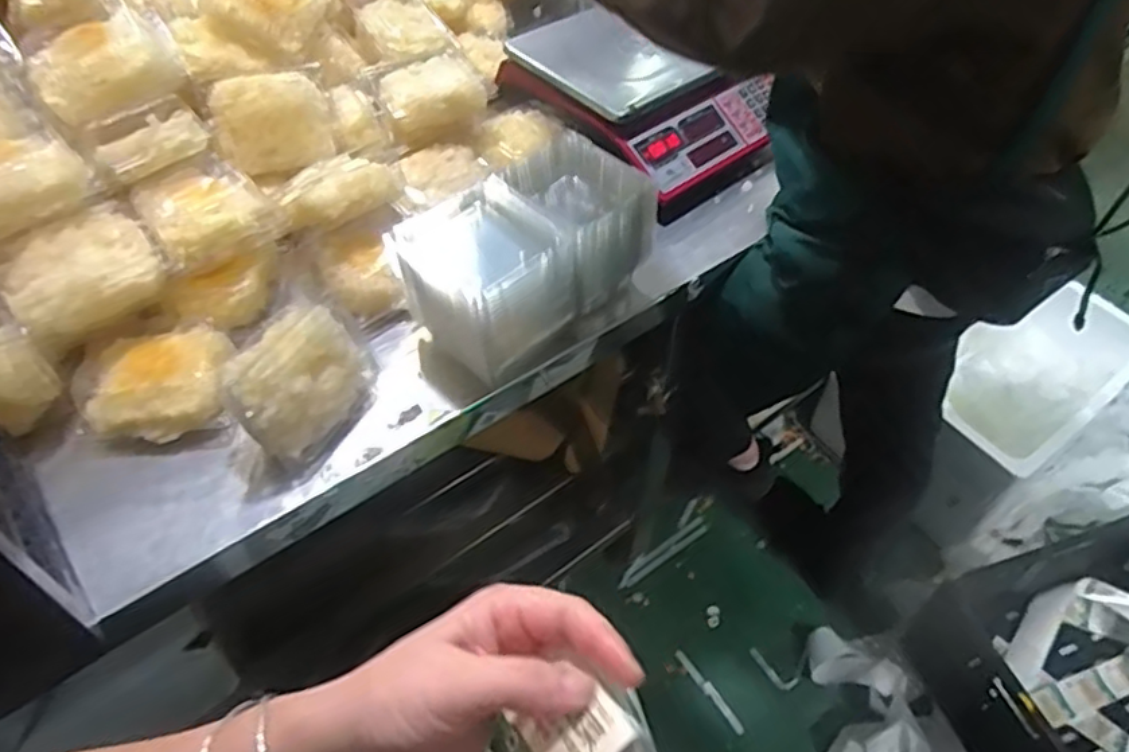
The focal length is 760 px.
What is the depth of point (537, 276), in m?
0.692
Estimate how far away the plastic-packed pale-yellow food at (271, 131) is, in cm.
80.3
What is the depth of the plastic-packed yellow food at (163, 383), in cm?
66.3
